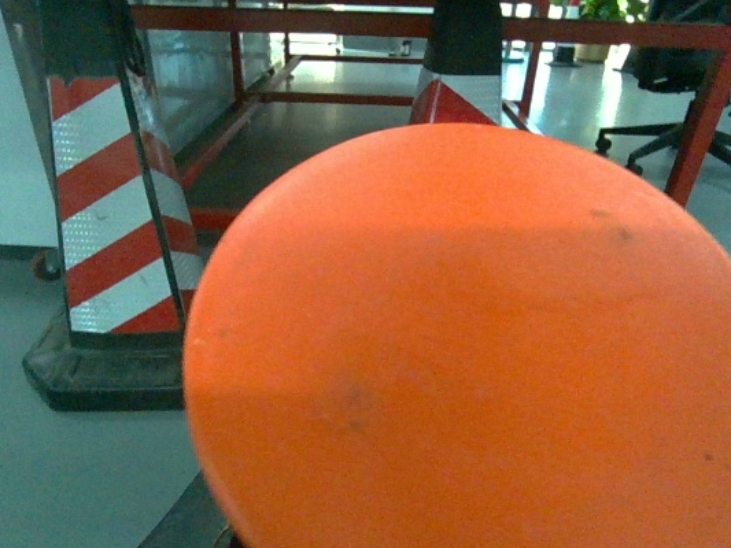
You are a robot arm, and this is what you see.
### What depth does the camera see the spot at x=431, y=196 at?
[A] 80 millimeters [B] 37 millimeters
[A] 80 millimeters

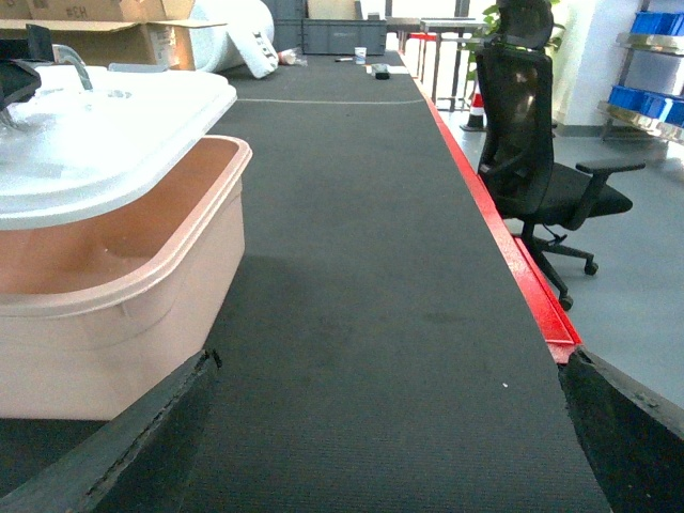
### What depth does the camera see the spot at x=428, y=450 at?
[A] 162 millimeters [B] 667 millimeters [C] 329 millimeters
[C] 329 millimeters

